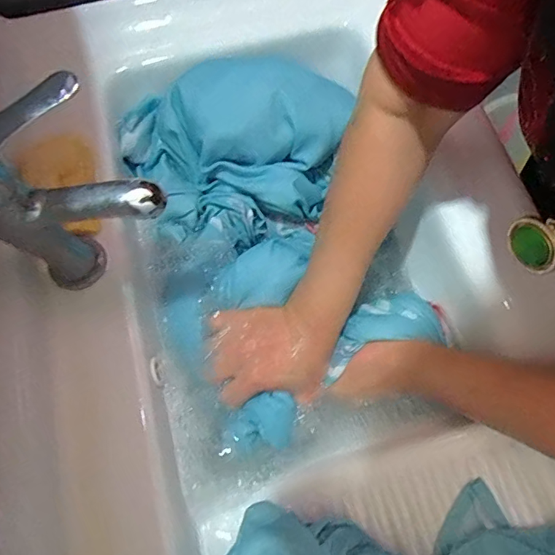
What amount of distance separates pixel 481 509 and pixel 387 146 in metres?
0.293

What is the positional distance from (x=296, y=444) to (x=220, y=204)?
25.5 cm

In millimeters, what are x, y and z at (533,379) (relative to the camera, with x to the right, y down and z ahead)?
(181, 72, 326)

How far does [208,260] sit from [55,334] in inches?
6.49

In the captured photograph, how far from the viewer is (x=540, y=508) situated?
0.358m

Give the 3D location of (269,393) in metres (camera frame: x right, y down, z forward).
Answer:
(-0.007, 0.107, 0.423)

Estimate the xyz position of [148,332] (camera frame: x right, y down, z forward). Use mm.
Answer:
(-118, 51, 424)

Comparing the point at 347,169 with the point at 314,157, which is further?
the point at 314,157

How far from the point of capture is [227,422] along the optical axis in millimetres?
431

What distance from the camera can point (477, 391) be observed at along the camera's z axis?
1.173ft

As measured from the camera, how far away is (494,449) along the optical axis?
37.1cm

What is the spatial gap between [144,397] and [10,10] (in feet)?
1.449

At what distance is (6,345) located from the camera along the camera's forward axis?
372mm

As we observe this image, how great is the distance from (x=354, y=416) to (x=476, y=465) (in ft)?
0.361

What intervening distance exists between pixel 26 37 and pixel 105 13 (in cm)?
8.9

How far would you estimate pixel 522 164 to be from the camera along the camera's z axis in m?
0.524

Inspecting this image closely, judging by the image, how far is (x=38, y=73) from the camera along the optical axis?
1.636ft

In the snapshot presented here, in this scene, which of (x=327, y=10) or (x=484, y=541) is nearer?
(x=484, y=541)

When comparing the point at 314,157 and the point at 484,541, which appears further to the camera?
the point at 314,157

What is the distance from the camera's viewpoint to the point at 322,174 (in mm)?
525

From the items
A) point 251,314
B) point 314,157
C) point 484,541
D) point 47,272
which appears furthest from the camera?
point 314,157

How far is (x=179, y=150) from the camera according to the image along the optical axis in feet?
1.634

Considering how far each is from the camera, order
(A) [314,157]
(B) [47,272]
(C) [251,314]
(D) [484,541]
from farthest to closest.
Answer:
1. (A) [314,157]
2. (C) [251,314]
3. (B) [47,272]
4. (D) [484,541]
